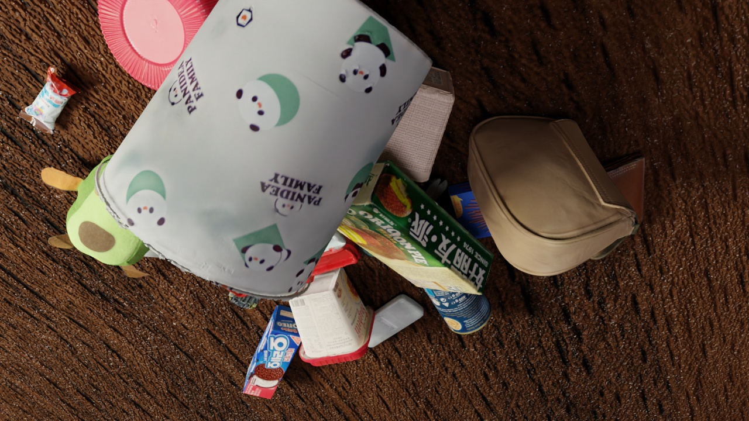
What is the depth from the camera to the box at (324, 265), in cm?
75.0
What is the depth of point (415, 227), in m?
0.639
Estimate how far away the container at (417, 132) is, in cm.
62.5
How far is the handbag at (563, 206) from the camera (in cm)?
61.1
